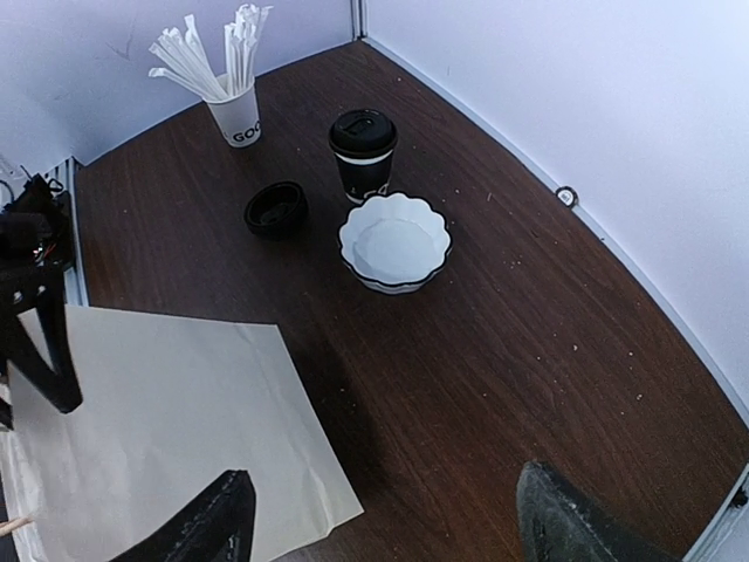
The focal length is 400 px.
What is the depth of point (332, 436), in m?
0.411
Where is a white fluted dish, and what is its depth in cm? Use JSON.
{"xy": [396, 242], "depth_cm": 51.8}
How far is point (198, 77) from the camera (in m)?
0.505
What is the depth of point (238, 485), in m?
0.087
